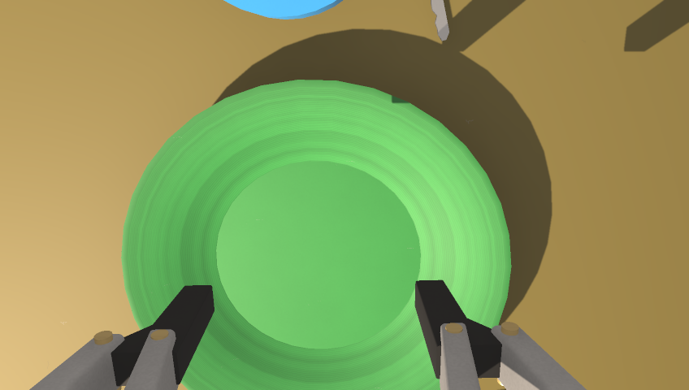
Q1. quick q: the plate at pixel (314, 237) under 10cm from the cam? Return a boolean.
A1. false

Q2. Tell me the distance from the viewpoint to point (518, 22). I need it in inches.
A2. 9.2in

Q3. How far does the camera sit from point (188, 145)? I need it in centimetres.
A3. 22.9cm

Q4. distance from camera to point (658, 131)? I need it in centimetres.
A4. 24.7cm

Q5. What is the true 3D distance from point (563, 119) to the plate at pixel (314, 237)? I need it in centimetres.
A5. 13.7cm

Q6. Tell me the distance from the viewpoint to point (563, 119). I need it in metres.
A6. 0.246m

